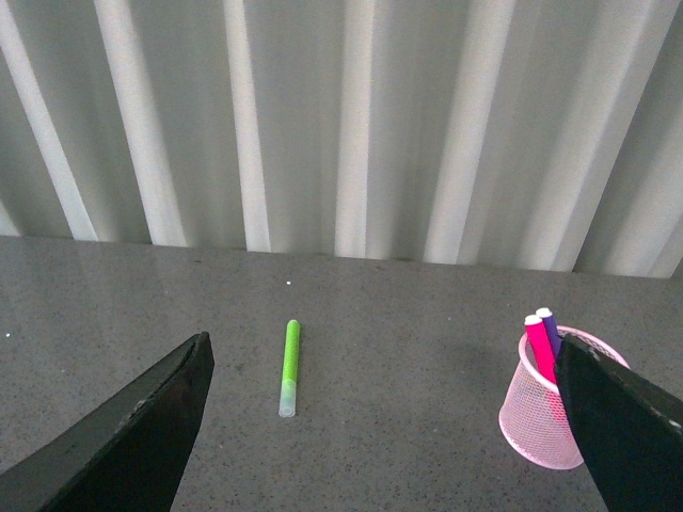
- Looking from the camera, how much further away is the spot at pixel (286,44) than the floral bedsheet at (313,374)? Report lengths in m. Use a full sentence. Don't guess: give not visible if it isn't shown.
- not visible
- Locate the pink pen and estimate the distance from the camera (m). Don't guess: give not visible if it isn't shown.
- (539,346), 0.371 meters
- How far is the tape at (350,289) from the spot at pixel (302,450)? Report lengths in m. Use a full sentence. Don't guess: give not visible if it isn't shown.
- not visible
